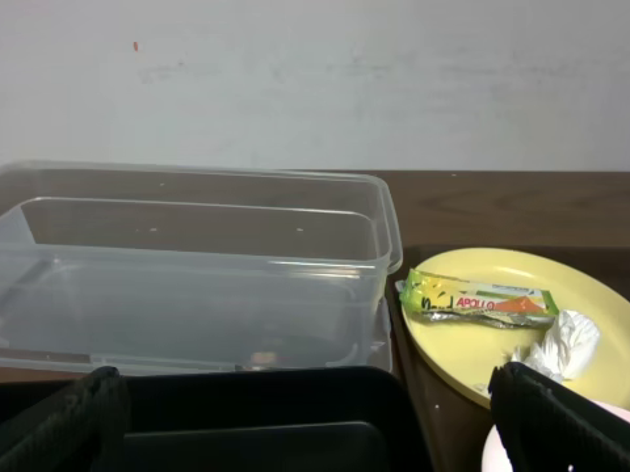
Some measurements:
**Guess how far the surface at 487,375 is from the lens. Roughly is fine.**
30 cm

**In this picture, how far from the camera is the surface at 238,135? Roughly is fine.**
58 cm

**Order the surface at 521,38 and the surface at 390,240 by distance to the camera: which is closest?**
The surface at 390,240

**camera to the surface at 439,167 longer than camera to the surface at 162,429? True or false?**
True

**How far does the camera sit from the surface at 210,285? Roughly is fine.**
26 cm

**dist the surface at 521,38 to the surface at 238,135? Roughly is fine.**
38 cm

